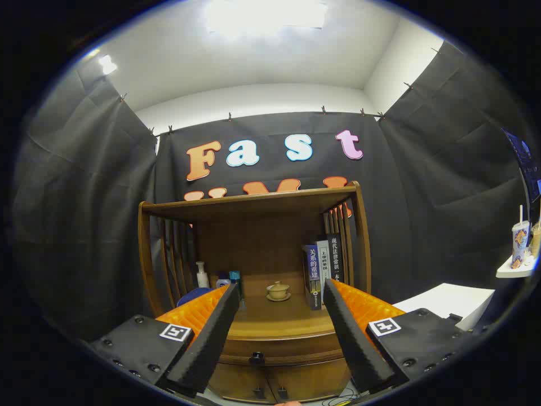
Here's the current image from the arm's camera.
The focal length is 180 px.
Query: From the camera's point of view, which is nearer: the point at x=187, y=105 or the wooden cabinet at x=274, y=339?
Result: The wooden cabinet at x=274, y=339.
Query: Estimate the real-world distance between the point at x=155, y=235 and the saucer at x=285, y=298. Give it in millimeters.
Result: 998 mm.
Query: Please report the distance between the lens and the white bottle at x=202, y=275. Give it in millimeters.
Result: 682 mm.
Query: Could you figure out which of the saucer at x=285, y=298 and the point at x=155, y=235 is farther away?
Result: The point at x=155, y=235.
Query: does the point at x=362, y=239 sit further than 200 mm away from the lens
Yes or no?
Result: Yes.
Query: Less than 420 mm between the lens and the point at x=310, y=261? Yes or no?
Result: No.
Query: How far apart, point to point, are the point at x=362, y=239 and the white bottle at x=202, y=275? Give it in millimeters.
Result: 649 mm.
